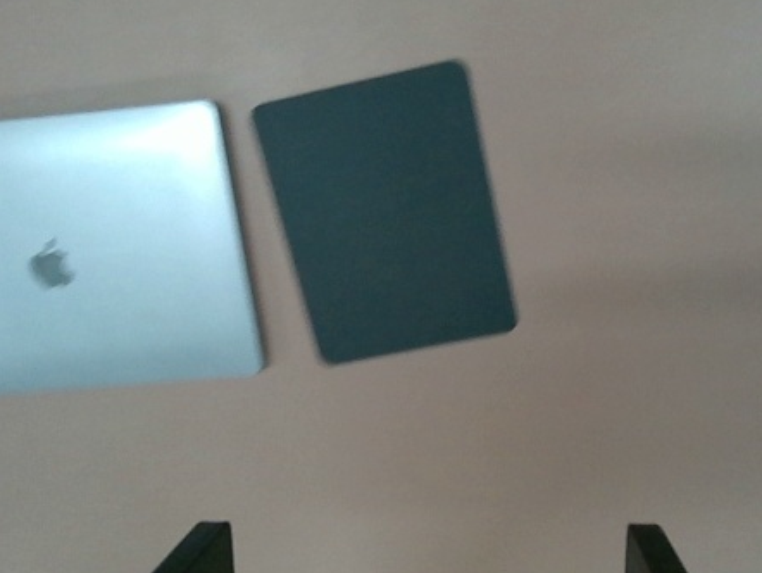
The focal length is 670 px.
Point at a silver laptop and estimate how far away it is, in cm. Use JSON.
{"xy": [80, 263], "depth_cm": 51.3}
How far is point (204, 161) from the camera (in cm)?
48.9
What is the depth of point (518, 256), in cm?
51.6
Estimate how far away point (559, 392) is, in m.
0.55
